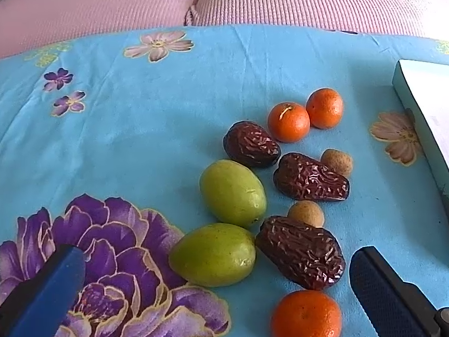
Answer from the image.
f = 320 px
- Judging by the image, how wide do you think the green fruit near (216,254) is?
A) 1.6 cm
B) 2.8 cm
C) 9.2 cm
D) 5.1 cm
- D
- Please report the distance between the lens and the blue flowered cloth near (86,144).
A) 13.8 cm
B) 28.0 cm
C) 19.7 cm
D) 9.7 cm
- B
